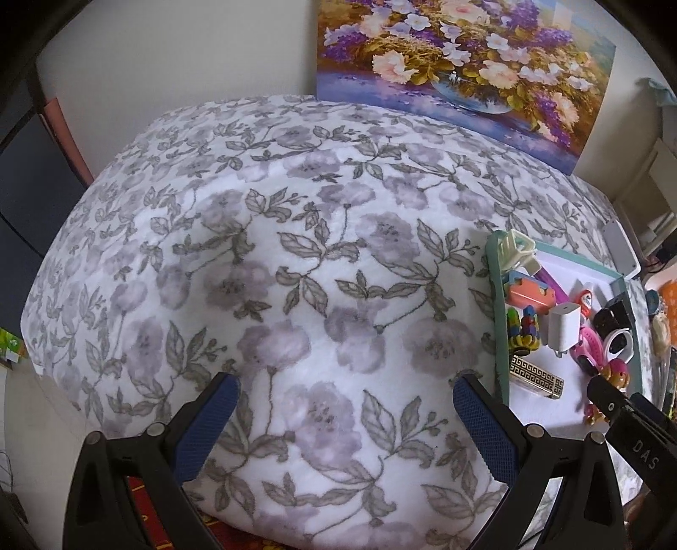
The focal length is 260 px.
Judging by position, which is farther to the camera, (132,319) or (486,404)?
(132,319)

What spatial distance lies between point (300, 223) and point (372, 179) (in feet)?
0.383

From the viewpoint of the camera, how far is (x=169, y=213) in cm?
28.8

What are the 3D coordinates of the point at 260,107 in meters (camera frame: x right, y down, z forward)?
(-0.176, -0.405, 0.424)

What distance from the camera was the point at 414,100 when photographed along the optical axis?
385 millimetres

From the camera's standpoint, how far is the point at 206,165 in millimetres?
337

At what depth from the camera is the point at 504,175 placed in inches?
13.03

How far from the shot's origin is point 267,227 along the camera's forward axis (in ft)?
0.912

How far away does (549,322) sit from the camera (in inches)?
8.22

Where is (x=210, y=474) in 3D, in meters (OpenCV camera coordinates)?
(-0.116, 0.155, 0.168)

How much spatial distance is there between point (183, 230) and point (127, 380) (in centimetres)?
19.3

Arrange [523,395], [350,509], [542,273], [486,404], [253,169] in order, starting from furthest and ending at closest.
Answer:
[253,169] → [542,273] → [523,395] → [350,509] → [486,404]

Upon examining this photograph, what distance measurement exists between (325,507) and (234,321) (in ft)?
0.612

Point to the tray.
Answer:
[499,330]

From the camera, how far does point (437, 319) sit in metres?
0.235

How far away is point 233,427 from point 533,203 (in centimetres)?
49.3

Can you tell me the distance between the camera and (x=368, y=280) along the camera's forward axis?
0.825 ft

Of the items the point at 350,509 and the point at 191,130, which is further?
the point at 191,130
